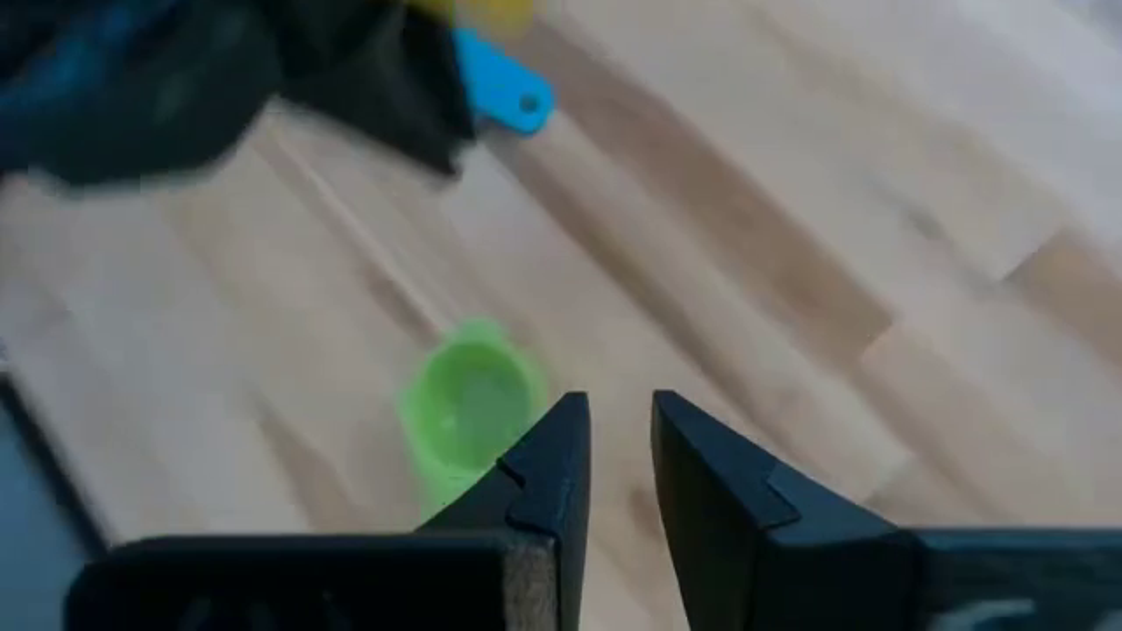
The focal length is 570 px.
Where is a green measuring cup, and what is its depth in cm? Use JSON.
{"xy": [474, 400], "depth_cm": 30.2}
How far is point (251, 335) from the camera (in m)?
0.335
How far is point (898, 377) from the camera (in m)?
0.267
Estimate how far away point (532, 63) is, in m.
0.324
